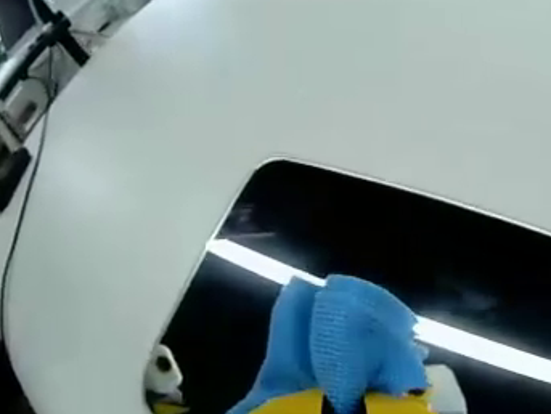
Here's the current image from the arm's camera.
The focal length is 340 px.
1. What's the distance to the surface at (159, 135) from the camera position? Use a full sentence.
Looking through the camera, the surface at (159, 135) is about 27.0 centimeters away.
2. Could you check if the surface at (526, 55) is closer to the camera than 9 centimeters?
no
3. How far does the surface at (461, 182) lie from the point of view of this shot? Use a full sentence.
The depth at the surface at (461, 182) is 15.3 centimeters.
